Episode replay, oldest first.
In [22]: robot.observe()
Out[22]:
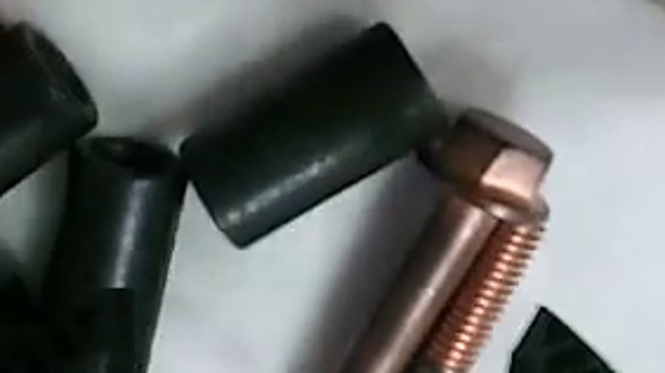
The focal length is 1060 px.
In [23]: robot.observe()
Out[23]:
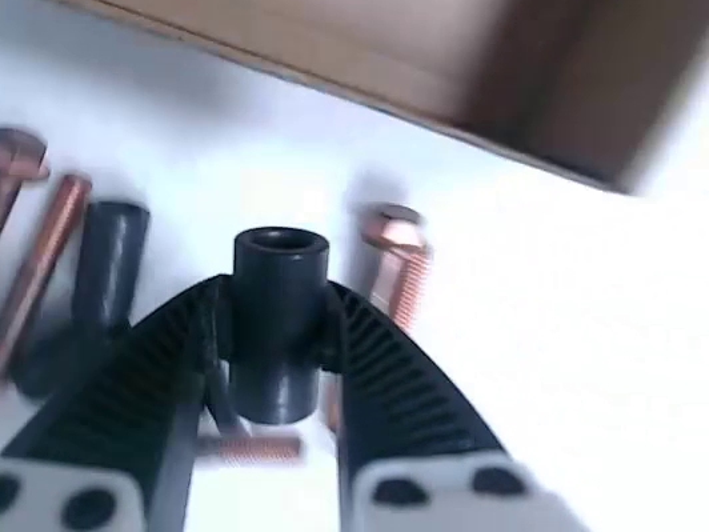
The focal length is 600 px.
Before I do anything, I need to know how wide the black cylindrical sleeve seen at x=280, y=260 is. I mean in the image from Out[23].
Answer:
1.9cm
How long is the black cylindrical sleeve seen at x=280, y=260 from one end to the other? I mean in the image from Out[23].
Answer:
4.3cm
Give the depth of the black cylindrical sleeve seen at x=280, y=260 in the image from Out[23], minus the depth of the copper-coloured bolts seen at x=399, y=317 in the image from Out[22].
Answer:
-3.3cm
